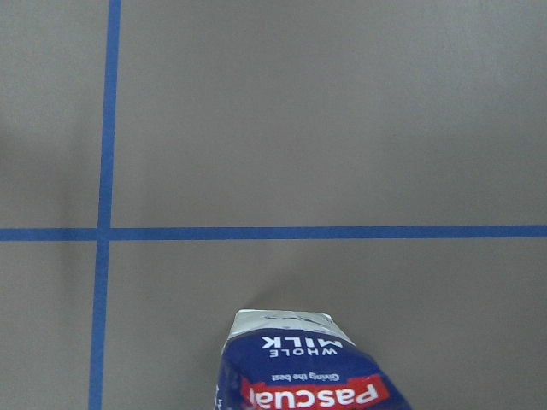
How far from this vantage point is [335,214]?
325mm

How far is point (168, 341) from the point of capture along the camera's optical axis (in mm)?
309

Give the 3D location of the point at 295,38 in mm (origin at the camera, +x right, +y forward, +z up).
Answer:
(18, 341, 144)

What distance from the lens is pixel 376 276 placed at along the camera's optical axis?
1.053ft

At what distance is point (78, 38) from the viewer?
13.12 inches

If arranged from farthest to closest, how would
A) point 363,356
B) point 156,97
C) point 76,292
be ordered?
point 156,97 → point 76,292 → point 363,356

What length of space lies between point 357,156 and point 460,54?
13.0 cm

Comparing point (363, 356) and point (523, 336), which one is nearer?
point (363, 356)

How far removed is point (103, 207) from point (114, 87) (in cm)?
10.0

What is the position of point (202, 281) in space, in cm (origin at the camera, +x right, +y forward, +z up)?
(-5.7, 31.5, -5.9)

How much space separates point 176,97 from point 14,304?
20.7 cm

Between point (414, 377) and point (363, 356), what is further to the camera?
point (414, 377)

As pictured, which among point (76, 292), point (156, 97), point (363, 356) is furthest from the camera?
point (156, 97)

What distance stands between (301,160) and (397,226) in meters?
0.096

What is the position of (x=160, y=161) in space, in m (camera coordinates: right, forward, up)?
(-0.093, 0.324, 0.038)

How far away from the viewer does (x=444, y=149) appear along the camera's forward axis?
335mm

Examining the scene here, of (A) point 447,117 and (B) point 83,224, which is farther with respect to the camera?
(A) point 447,117

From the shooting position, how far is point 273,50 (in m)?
0.339

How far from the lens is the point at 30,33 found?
33.2 centimetres

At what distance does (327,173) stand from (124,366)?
220 mm

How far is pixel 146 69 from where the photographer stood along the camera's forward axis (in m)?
0.333

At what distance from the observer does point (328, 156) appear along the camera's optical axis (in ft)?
1.084

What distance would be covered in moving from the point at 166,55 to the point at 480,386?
1.221 ft
